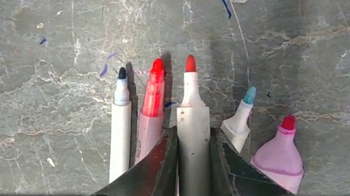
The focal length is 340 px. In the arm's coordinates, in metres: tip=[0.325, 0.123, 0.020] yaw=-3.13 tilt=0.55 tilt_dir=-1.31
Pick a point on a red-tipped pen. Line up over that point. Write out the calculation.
Red-tipped pen: at (191, 118)
Spot straight below the gripper: (194, 134)
Offset right in the picture ≈ 0.002 m
Offset up in the picture ≈ 0.016 m
Picture right, in the arm's axes = (cos(yaw), sin(yaw)) = (cos(-3.13), sin(-3.13)) = (-1.000, -0.012)
Picture up, in the arm's axes = (-sin(yaw), cos(yaw)) = (0.012, -1.000)
Move = offset right × picture right + offset up × picture up = 0.002 × (-1.000, -0.012) + 0.016 × (0.012, -1.000) = (-0.002, -0.016) m
New position = tip + move = (0.325, 0.123) + (-0.002, -0.016) = (0.323, 0.107) m
Distance to move = √((-0.002)² + (-0.016)²) = 0.016 m
Lined up already (within 0.02 m)? 0.016 < 0.02, so yes
